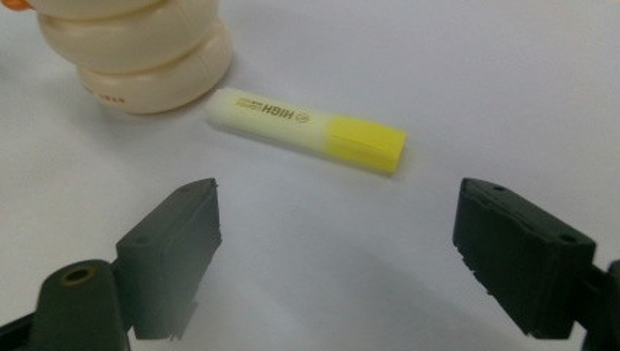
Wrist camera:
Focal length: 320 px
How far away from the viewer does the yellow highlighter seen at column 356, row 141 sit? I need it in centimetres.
16.6 cm

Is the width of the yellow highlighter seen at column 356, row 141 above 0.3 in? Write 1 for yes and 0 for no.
1

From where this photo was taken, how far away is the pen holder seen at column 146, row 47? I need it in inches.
6.7 in

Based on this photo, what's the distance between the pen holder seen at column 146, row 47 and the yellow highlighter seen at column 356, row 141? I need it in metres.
0.123 m

